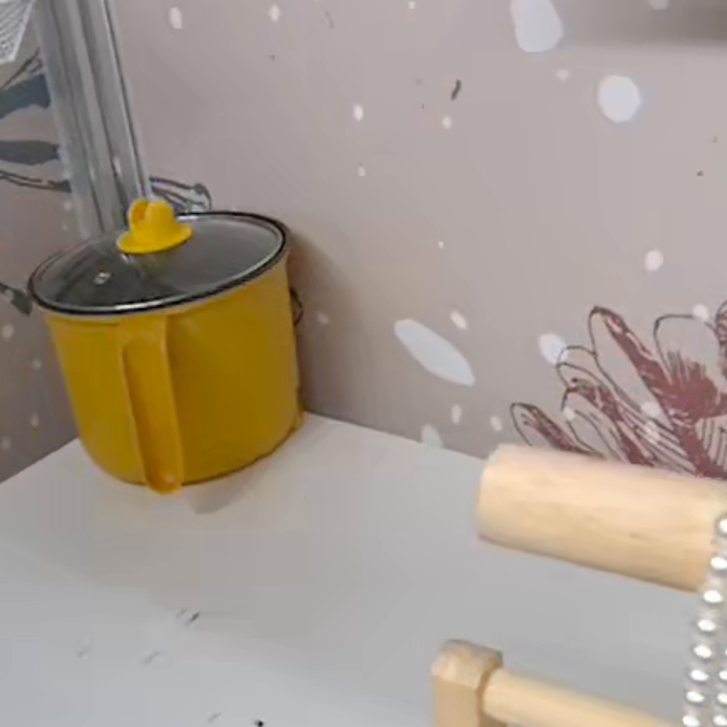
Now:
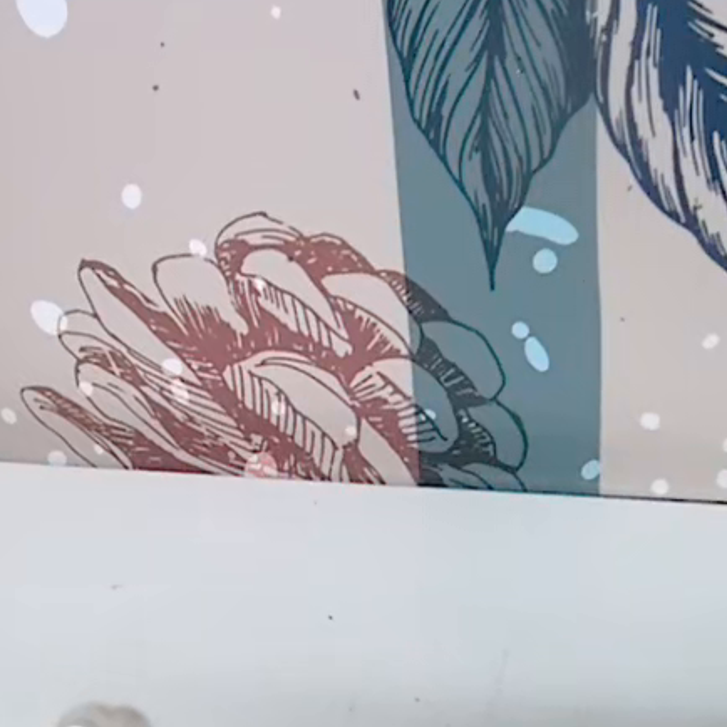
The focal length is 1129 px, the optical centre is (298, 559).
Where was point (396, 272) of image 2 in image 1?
out of view
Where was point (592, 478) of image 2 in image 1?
out of view
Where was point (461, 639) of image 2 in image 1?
out of view
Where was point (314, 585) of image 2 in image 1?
out of view
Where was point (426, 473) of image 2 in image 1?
out of view
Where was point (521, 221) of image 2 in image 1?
out of view
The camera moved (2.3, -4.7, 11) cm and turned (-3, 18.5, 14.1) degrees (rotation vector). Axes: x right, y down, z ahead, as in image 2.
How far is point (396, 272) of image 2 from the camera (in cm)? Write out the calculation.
Match in image 1: out of view, so can't triangulate
Depth by eye ≈ 51.1 cm
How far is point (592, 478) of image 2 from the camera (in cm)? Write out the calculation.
Match in image 1: out of view, so can't triangulate
Depth by eye ≈ 53.5 cm
